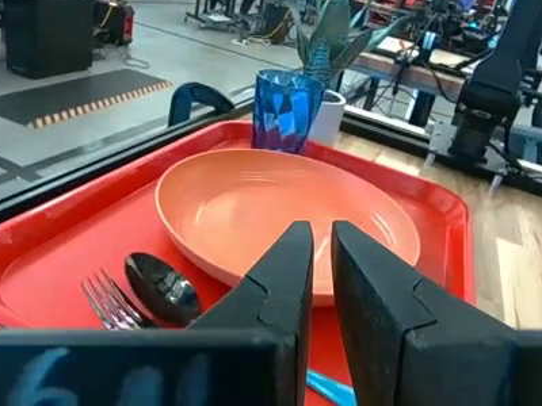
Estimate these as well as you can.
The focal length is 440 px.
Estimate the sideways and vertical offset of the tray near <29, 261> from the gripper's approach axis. 0.203 m to the left; 0.123 m down
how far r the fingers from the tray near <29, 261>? 0.300 m
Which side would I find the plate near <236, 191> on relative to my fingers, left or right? left
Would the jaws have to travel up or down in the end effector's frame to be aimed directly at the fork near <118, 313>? down
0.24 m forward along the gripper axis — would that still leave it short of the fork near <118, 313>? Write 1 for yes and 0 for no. 0
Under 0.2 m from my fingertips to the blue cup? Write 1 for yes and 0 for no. 0
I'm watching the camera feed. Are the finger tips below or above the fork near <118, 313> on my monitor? above
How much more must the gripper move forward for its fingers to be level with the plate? 0.340 m
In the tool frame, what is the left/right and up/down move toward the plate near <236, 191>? 0.065 m to the left; 0.132 m down
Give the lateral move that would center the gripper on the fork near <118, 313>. 0.125 m to the left
